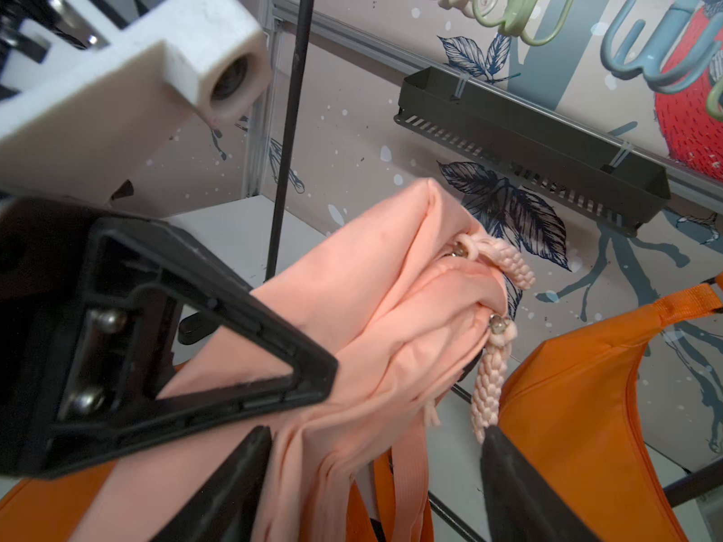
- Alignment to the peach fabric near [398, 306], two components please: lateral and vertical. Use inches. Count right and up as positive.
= (+0.3, +0.8)
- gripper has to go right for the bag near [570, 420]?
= Yes.
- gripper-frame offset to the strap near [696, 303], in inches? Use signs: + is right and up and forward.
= (+10.6, -2.0, +6.1)
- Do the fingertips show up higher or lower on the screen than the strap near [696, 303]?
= Lower.
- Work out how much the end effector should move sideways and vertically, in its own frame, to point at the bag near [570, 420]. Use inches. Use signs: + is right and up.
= (+8.1, -7.6)
